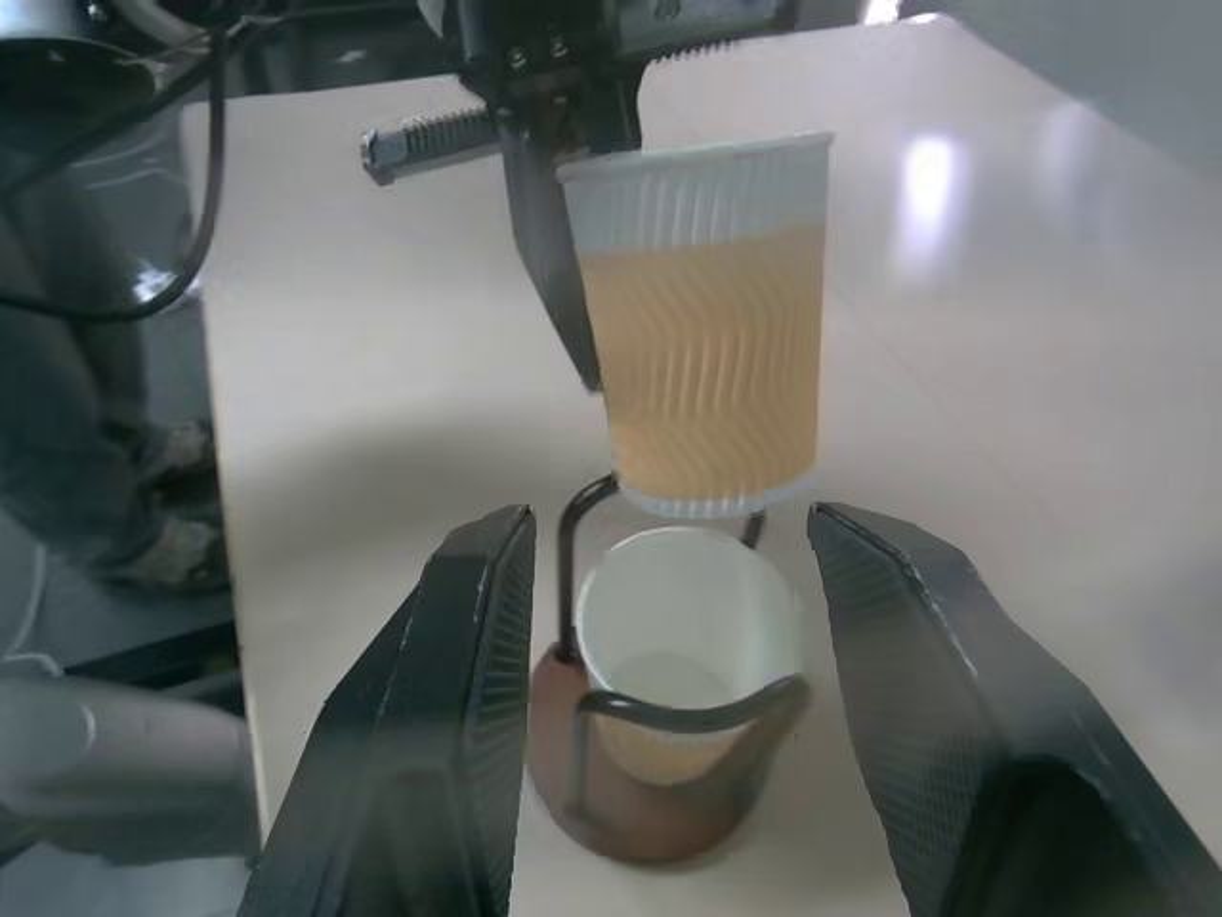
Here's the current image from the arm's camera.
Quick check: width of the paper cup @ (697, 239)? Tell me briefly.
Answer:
5.7 cm wide.
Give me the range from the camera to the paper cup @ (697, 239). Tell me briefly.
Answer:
That's 17.0 cm.
